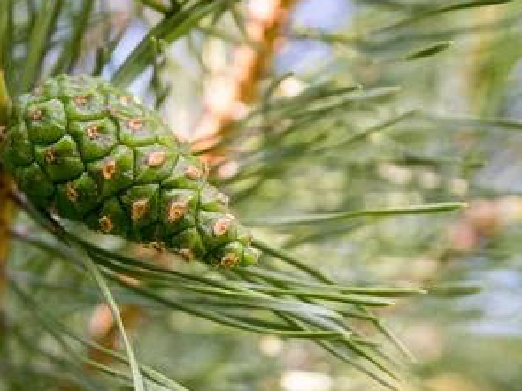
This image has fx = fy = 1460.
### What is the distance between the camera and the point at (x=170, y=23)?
About 24.9 cm.

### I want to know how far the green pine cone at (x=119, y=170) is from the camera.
About 22.5 cm.

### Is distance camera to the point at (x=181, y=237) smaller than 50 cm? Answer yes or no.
Yes.

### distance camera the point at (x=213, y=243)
About 22.3 cm.

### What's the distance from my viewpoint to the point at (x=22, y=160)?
About 23.0 cm.

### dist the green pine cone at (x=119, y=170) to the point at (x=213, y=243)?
About 1.8 cm.

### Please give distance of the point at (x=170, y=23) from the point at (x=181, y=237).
About 4.4 cm.

